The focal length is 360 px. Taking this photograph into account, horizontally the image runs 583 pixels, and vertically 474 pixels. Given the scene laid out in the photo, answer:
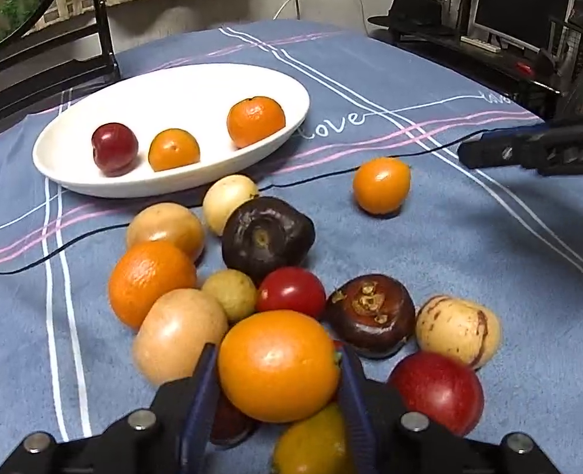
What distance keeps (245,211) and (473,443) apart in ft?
0.493

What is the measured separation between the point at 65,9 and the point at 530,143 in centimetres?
107.6

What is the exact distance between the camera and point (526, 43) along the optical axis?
3.403ft

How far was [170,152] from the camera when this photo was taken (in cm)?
23.3

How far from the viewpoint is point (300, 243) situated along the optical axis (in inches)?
7.35

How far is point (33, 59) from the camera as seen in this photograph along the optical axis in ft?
2.613

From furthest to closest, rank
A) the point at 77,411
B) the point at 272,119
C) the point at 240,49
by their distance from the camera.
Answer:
the point at 240,49 > the point at 272,119 > the point at 77,411

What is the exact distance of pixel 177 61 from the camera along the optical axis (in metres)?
0.483

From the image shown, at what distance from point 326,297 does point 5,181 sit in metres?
0.329

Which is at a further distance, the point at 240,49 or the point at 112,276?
the point at 240,49

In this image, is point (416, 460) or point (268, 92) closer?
point (416, 460)

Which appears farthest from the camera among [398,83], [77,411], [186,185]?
[398,83]

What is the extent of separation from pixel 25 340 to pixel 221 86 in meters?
0.326

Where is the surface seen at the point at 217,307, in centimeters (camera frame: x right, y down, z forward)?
(-3.1, 2.9, 14.7)

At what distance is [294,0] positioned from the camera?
1085 millimetres

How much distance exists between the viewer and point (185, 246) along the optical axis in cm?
19.1

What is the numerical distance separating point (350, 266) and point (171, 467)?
0.154 m

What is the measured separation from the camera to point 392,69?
0.437m

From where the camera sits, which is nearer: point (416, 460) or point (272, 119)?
point (416, 460)

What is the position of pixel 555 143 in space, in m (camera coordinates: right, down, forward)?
(0.116, -0.043, 0.124)

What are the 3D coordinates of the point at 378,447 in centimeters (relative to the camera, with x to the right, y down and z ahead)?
(1.9, 4.5, 6.7)

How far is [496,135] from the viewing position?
180mm

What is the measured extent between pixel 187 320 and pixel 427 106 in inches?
13.19
